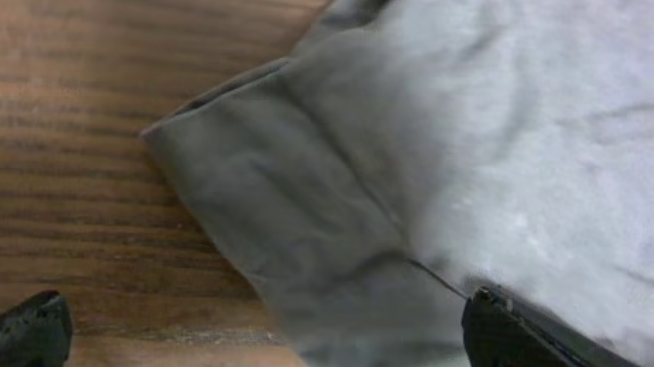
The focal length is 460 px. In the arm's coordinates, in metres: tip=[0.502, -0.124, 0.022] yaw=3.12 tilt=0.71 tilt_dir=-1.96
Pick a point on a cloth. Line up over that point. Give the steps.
Cloth: pixel (468, 146)
Spot straight below the gripper: (233, 298)
Gap right in the image ≈ 0.077 m
Gap up in the image ≈ 0.047 m
Image right, in the arm's axes = (cos(yaw), sin(yaw)) = (cos(3.12), sin(3.12)) = (-1.000, 0.022)
Image up, in the arm's axes = (-sin(yaw), cos(yaw)) = (-0.022, -1.000)
Move = gap right × image right + gap up × image up = 0.077 × (-1.000, 0.022) + 0.047 × (-0.022, -1.000) = (-0.078, -0.045) m
Target = tip + move = (0.502, -0.124) + (-0.078, -0.045) = (0.424, -0.169) m
Distance to move = √((-0.078)² + (-0.045)²) = 0.090 m
Lined up already (within 0.02 m)? 0.090 ≥ 0.02, so no
